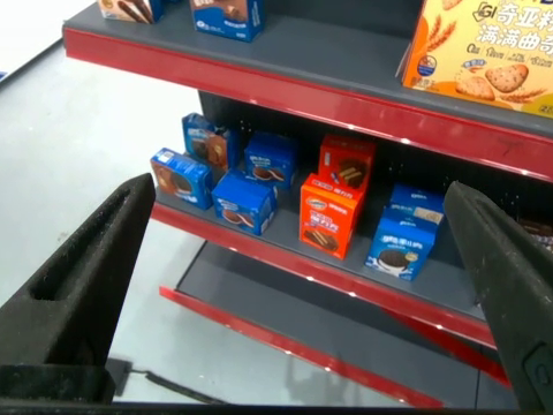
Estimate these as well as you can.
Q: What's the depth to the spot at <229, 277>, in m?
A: Approx. 1.225 meters.
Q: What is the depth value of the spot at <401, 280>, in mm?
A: Approx. 763 millimeters.
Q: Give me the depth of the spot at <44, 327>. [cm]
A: Approx. 7.4 centimeters.
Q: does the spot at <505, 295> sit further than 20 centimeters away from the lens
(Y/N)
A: N.
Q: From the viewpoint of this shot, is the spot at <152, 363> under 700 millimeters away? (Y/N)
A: N.
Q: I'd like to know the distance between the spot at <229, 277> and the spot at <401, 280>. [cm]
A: Approx. 61.2 centimeters.
